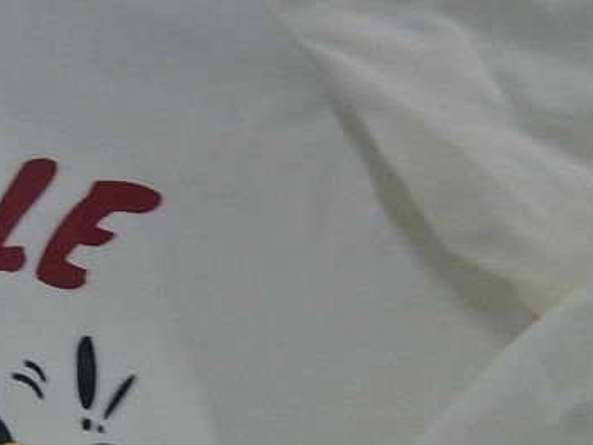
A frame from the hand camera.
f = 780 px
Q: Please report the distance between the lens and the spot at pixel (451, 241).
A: 0.258 m
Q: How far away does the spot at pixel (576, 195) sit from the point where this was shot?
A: 0.253 m
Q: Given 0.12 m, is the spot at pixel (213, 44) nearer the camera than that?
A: nope
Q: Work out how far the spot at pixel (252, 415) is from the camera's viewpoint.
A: 0.269 m
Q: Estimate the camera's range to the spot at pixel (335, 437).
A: 0.264 m
